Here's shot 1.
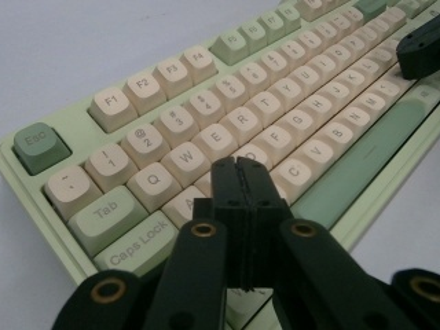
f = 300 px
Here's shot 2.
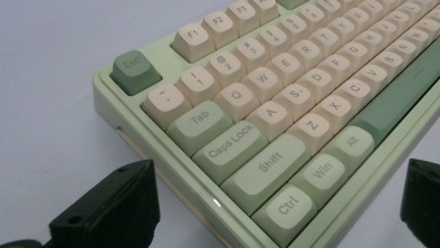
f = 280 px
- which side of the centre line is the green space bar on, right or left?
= right
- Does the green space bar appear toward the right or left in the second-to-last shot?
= right
